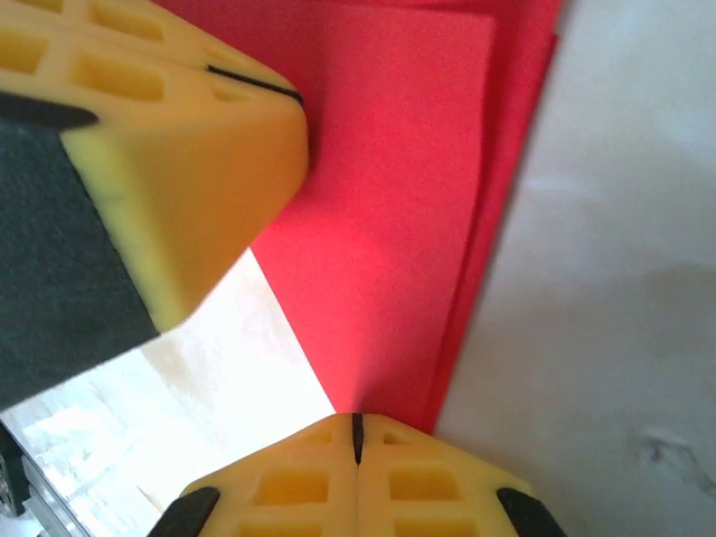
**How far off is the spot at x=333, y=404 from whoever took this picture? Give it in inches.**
3.7

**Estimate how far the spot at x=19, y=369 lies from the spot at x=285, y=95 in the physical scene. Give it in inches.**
2.2

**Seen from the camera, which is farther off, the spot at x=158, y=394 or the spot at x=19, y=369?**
spot at x=158, y=394

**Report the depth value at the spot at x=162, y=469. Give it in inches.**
6.5

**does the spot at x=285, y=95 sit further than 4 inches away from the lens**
No.

